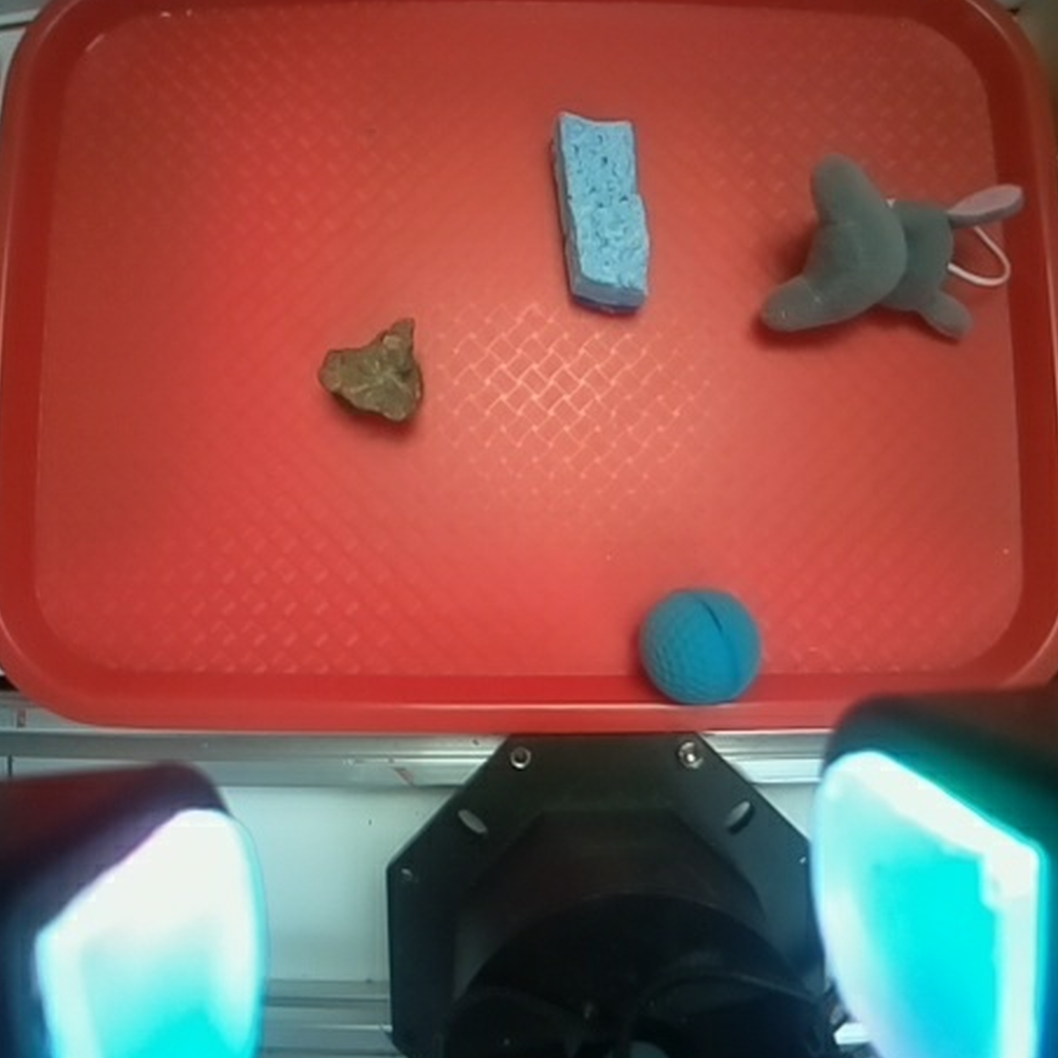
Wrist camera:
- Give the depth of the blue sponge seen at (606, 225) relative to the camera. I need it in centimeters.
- Somewhere near 27.1 centimeters.
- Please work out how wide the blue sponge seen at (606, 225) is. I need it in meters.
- Approximately 0.030 meters.
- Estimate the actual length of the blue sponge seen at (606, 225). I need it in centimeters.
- Roughly 7.0 centimeters at its longest.
